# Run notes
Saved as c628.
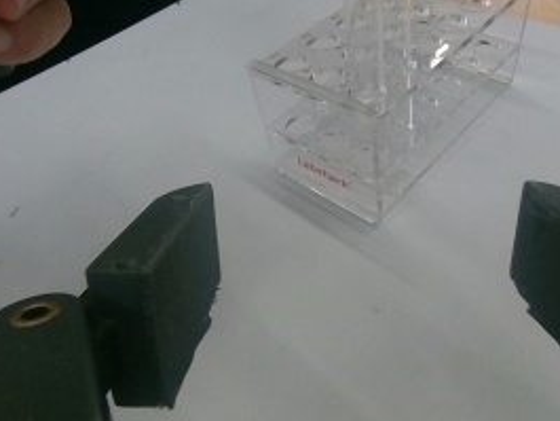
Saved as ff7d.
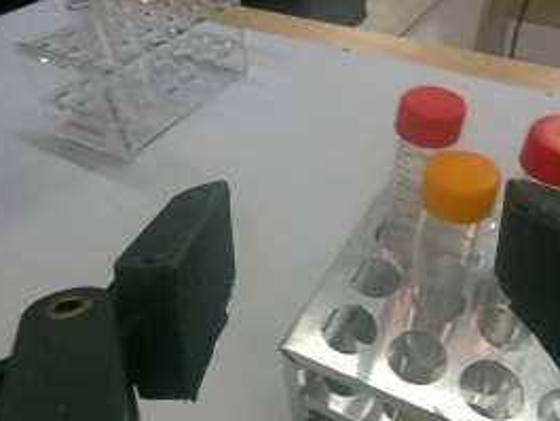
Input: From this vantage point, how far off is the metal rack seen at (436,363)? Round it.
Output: roughly 0.14 m
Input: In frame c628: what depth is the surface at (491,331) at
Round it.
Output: roughly 0.19 m
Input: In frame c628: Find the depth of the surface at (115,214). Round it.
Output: roughly 0.29 m
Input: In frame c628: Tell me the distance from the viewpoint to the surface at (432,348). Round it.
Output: roughly 0.19 m
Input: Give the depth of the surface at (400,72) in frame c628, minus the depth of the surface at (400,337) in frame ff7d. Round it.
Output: 0.06 m
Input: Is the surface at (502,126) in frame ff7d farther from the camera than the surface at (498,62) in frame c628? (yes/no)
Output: yes
